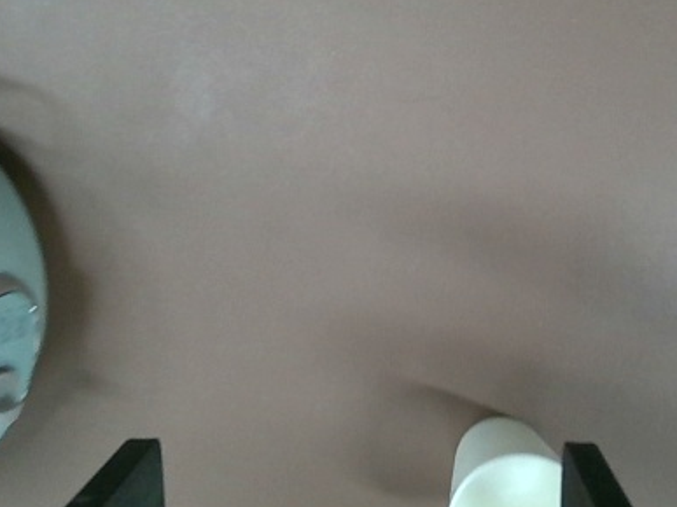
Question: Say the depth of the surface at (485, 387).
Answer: 16.8 inches

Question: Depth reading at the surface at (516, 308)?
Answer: 16.5 inches

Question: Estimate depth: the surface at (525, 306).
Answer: 16.5 inches

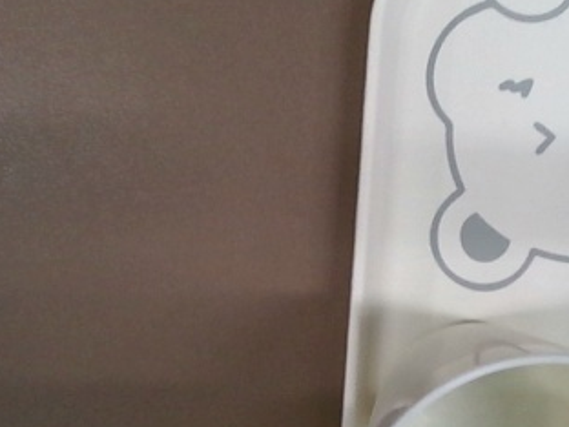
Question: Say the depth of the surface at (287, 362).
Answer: 8.2 inches

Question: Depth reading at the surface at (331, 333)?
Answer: 8.2 inches

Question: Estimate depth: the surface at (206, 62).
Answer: 8.0 inches

